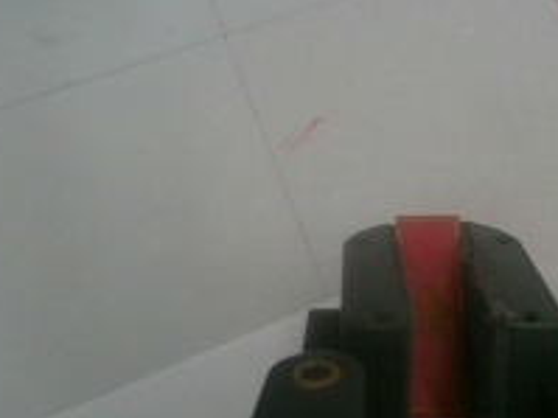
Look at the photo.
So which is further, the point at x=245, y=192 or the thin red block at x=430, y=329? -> The point at x=245, y=192
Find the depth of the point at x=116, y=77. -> Approximately 18 centimetres
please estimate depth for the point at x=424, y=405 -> Approximately 9 centimetres
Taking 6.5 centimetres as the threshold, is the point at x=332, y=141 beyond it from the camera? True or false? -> True
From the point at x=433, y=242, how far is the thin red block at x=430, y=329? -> Approximately 2 centimetres
